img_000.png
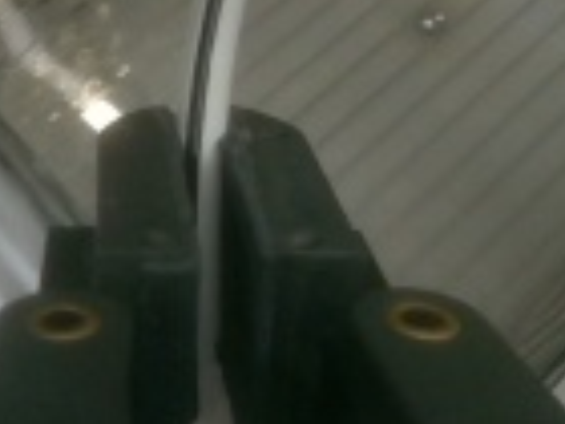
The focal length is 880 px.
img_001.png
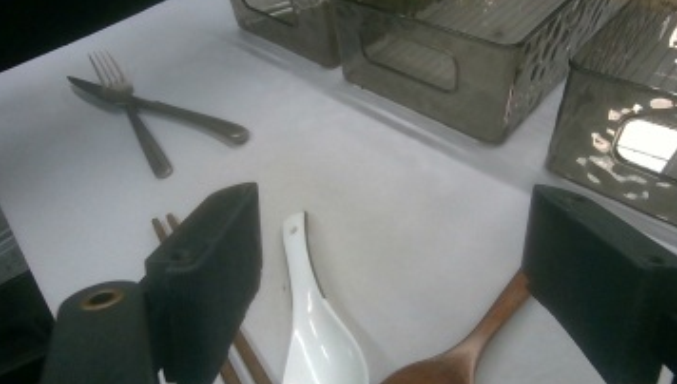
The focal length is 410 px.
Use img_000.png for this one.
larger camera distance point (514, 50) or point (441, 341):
point (514, 50)
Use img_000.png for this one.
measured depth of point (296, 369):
8 cm
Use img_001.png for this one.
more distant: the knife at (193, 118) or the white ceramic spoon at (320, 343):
the knife
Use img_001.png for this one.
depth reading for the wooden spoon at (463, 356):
18 cm
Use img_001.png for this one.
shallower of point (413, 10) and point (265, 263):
point (265, 263)
